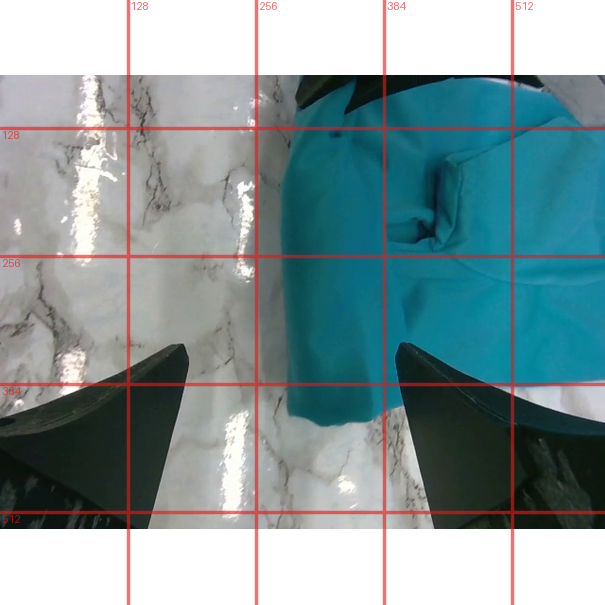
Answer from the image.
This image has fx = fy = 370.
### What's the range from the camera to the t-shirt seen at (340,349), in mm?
Around 179 mm.

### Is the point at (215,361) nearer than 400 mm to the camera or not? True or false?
True.

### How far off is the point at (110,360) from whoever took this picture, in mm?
Around 192 mm.

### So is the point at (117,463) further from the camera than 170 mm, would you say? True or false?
False.

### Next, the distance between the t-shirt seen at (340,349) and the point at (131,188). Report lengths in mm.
Around 138 mm.

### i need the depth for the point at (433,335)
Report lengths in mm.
Around 238 mm.

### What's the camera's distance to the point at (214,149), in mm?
Around 209 mm.

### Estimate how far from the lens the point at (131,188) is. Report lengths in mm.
Around 196 mm.

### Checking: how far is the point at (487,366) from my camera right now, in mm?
Around 255 mm.

